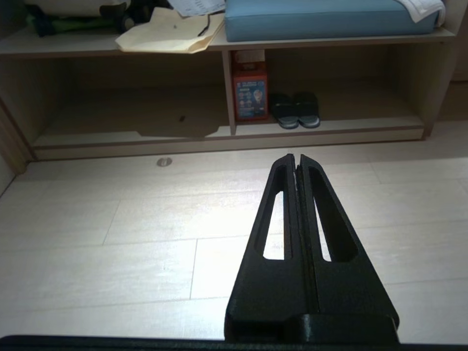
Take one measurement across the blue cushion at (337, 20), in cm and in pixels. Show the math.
Physical size ≈ 70.2 cm
Endpoints: (225, 20), (435, 20)
Size in pixels = 435 - 225 = 210 px
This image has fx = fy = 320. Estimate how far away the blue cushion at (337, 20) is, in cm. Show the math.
Distance from the camera = focal length * physical size / size in pixels = 320 * 70.2 / 210 = 107.0 cm
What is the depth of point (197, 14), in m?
1.296
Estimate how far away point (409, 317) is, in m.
0.776
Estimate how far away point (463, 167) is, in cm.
121.1
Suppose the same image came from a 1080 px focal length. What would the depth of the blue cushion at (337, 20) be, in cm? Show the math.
Distance from the camera = focal length * physical size / size in pixels = 1080 * 70.2 / 210 = 361.0 cm
